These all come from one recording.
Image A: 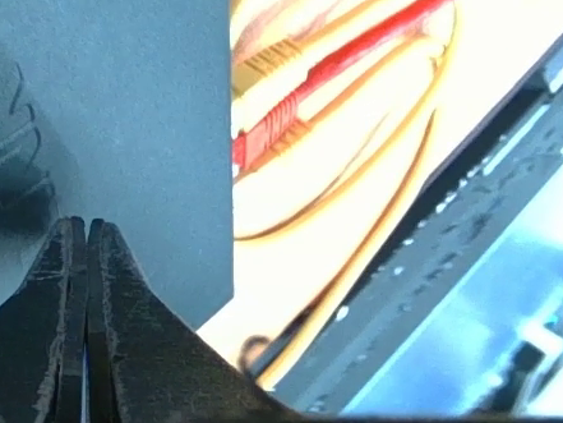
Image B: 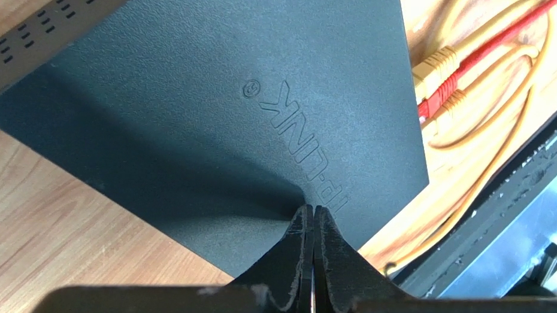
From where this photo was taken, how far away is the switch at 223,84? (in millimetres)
101 millimeters

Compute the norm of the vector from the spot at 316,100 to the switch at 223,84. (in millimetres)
33 millimeters

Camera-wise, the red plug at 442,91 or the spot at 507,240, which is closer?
the red plug at 442,91

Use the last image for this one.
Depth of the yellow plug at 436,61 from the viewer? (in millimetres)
164 millimeters

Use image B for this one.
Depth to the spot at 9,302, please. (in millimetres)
133 millimeters

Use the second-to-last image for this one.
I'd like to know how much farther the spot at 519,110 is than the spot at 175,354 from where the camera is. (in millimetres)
356 millimeters

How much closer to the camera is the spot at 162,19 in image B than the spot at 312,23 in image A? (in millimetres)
148 millimeters

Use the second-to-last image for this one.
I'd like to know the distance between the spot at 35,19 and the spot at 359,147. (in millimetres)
206 millimeters

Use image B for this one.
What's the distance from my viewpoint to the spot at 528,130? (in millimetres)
318 millimeters

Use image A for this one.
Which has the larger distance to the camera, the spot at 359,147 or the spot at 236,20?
the spot at 359,147

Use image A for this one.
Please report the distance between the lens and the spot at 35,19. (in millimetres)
113 millimeters

